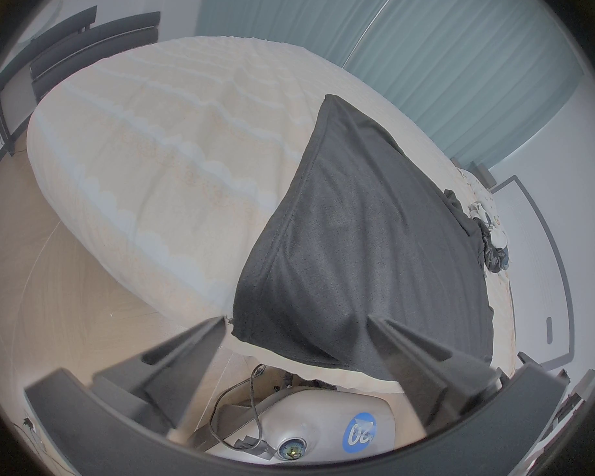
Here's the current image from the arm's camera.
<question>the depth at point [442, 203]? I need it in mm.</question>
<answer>303</answer>
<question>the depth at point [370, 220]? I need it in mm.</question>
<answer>164</answer>
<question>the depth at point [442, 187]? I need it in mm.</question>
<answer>408</answer>
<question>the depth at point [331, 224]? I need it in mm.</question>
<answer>143</answer>
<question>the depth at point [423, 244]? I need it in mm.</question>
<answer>195</answer>
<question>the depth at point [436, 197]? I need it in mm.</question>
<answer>297</answer>
